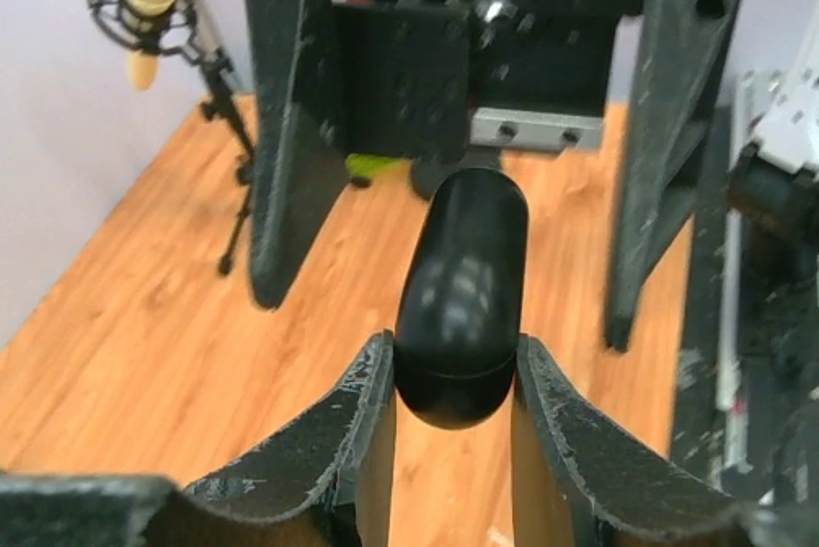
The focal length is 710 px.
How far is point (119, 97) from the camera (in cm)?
89.4
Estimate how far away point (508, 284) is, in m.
0.136
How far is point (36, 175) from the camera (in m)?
0.788
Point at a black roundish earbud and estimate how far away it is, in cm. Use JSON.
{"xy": [462, 289], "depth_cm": 12.9}
